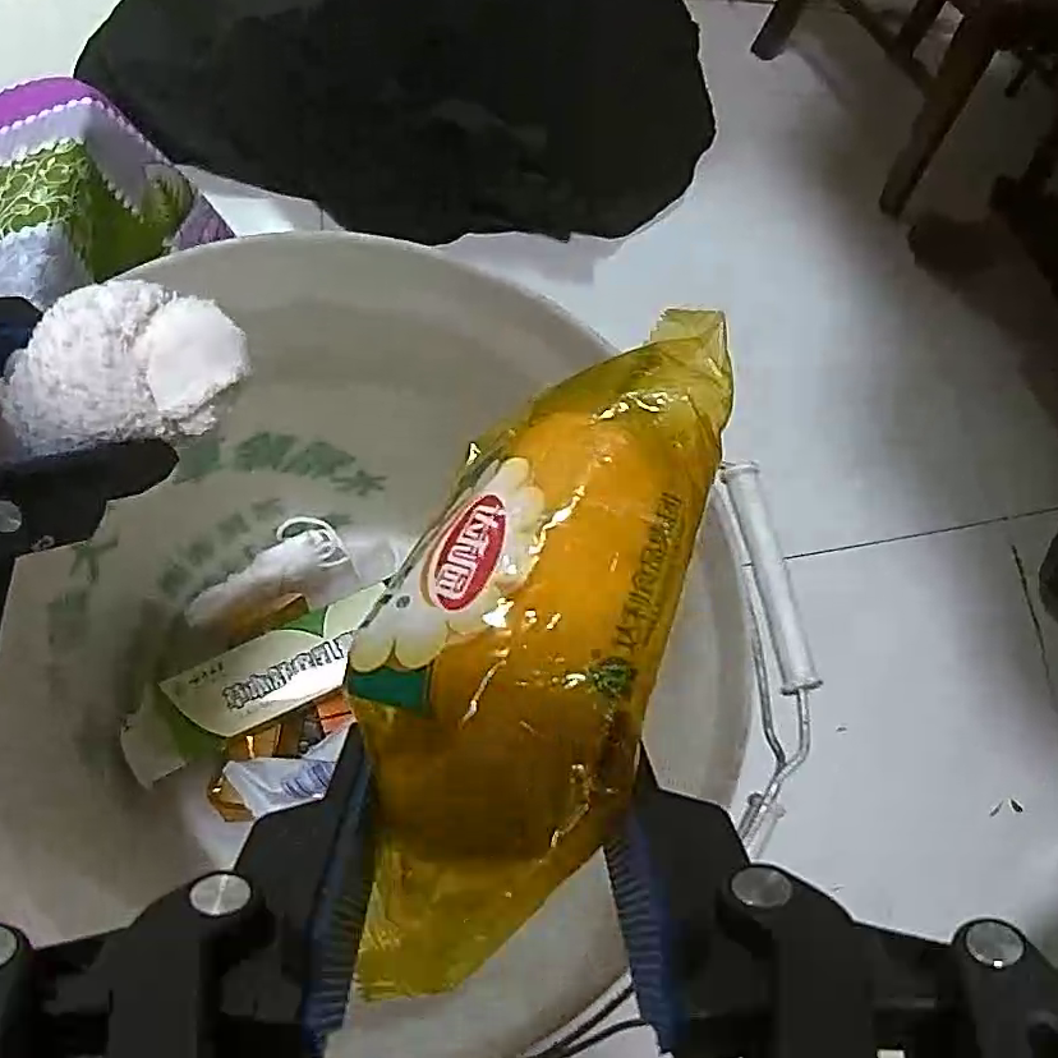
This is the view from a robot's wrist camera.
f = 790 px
- what depth is the yellow snack bag @ (502, 667) at
- roughly 9.8 cm
- I'd like to know the width of the yellow snack bag @ (502, 667).
- roughly 4.0 cm
- How far would I have to move to get from the white bucket @ (390, 355) to the yellow snack bag @ (502, 667) in a straight line?
- roughly 18.7 cm
- Find the distance between the white bucket @ (390, 355) and the camera.
- roughly 26.2 cm
